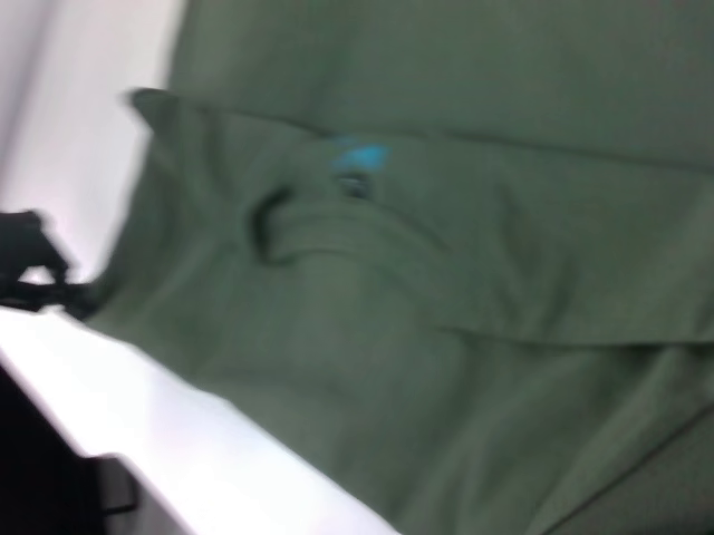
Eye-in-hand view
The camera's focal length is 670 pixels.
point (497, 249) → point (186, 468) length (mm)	281
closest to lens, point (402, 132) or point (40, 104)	point (402, 132)
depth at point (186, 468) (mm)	466
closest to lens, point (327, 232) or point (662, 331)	point (662, 331)
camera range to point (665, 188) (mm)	264
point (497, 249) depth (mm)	310
